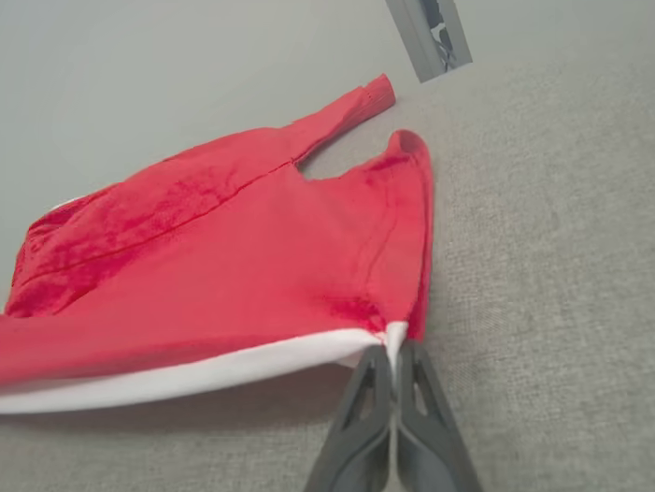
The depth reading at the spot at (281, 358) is 14 centimetres.
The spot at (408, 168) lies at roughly 21 centimetres from the camera.
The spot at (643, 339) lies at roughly 10 centimetres from the camera.
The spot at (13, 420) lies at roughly 26 centimetres from the camera.
